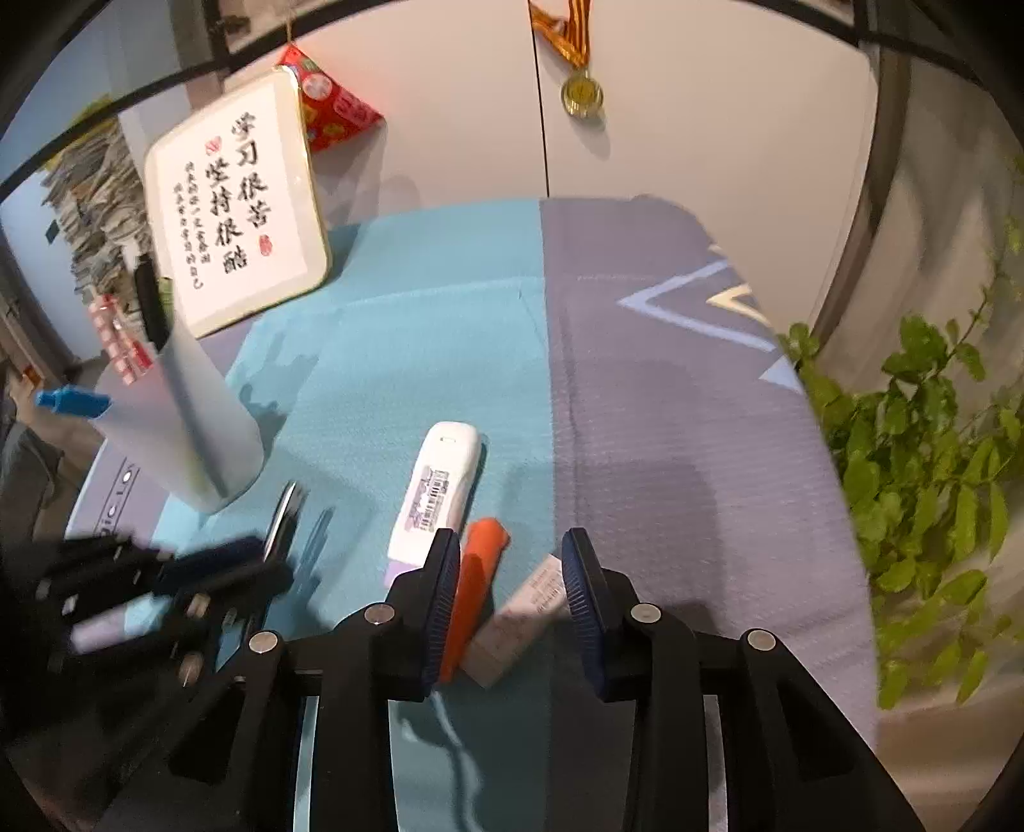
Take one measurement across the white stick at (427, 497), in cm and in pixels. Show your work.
Real size ≈ 2.7 cm
Endpoints: (406, 490), (468, 511)
Size in the image = √((468 - 406)² + (511 - 490)²) = 65 px
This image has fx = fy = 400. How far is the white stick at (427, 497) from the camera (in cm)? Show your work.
Distance from the camera = focal length · real size / size in the image = 400 · 2.7 / 65 = 16.6 cm
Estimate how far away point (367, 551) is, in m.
0.161
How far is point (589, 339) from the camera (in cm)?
22.4
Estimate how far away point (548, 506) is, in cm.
16.6
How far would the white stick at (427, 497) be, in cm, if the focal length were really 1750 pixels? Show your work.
Distance from the camera = focal length · real size / size in the image = 1750 · 2.7 / 65 = 72.7 cm
